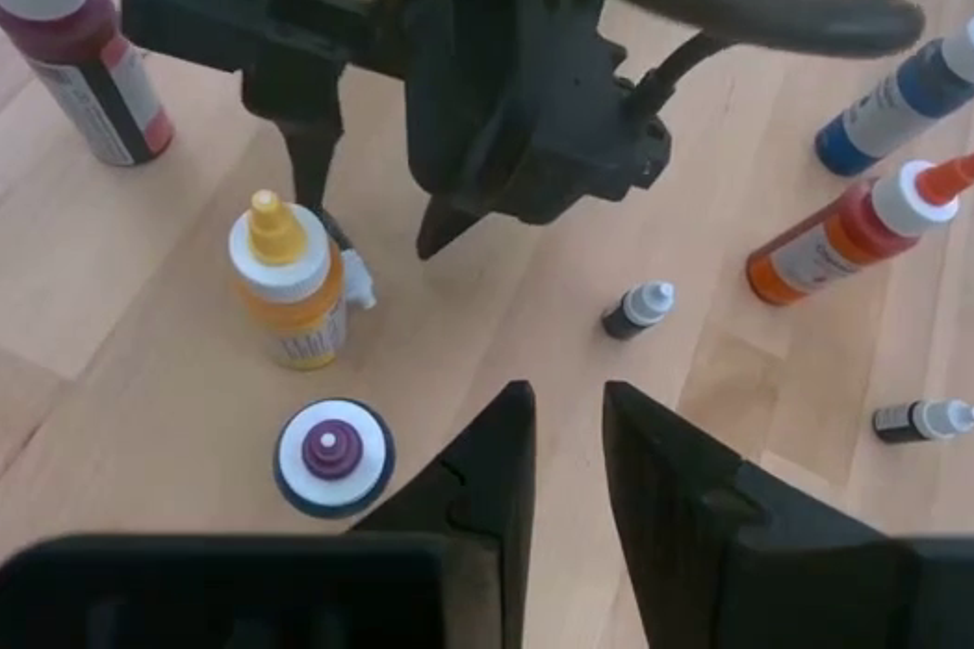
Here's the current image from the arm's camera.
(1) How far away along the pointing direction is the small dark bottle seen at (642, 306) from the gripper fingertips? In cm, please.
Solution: 14.7 centimetres in the pointing direction.
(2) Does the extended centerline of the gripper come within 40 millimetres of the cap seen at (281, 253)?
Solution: No.
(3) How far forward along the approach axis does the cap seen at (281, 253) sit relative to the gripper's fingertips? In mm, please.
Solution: Roughly 61 millimetres ahead of the tips.
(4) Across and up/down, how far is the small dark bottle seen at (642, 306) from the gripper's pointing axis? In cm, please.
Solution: It's 5.0 centimetres to the right and 3.3 centimetres down in the gripper's frame.
